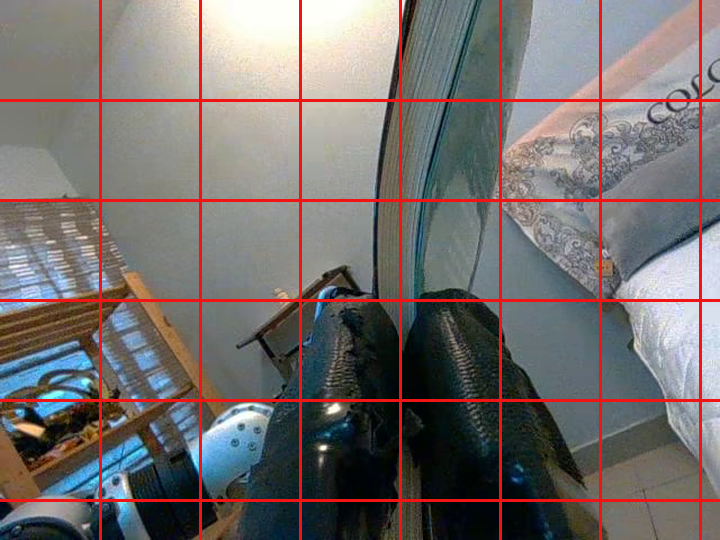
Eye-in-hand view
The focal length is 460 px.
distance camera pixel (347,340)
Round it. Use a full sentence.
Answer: The distance from the camera to pixel (347,340) comes out to 7 centimeters.
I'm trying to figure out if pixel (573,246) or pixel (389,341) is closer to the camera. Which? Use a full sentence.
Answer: Between pixel (389,341) and pixel (573,246), the nearer to the camera turns out to be pixel (389,341).
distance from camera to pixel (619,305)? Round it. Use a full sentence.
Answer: Pixel (619,305) lies at roughly 120 centimeters from the camera.
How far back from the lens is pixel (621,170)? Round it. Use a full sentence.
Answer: Pixel (621,170) has a depth from the camera of 124 centimeters.
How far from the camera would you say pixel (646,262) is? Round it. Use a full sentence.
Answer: Along the camera's viewing axis, pixel (646,262) is 114 centimeters out.
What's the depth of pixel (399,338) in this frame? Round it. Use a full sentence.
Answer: The image puts pixel (399,338) at a depth of 8 centimeters.
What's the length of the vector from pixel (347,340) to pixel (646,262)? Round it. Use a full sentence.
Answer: The distance of pixel (347,340) from pixel (646,262) is about 129 centimeters.
